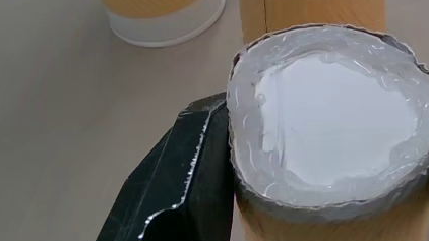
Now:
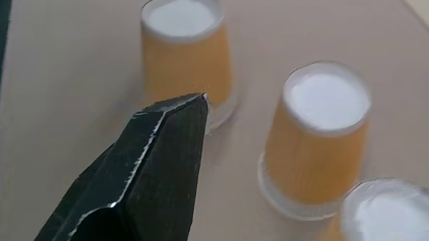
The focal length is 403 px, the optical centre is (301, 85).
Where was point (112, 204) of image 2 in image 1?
on the gripper
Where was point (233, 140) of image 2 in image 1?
[218, 48]
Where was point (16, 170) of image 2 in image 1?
out of view
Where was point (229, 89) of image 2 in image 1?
out of view
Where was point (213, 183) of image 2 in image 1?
[188, 100]
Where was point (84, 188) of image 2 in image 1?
on the gripper
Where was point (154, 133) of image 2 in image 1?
on the gripper
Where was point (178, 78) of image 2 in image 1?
out of view
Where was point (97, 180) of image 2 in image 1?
on the gripper
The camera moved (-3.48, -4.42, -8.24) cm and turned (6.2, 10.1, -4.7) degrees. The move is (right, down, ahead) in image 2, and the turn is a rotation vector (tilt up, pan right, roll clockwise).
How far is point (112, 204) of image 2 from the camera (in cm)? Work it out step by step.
Match in image 1: it moves with the camera, so can't triangulate
Depth by eye ≈ 5.7 cm
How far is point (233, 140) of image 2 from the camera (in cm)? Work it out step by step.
Match in image 1: (218, 48)
Lens distortion: small
Corrected for the turn = (218, 48) rotated by (-6.2, -10.1, 4.7) degrees = (143, 81)
Disparity in x = 143 − 233 = -90 px
Pixels from centre = 143 − 301 = -158 px
Depth = (focal length × move right − pixels from centre × move ahead) / disparity = (403 × (-3.48) − (-158) × (-8.24)) / (-90) = (-1402.44 − 1301.92) / (-90) = -2704.36 / (-90) = 30.0 cm
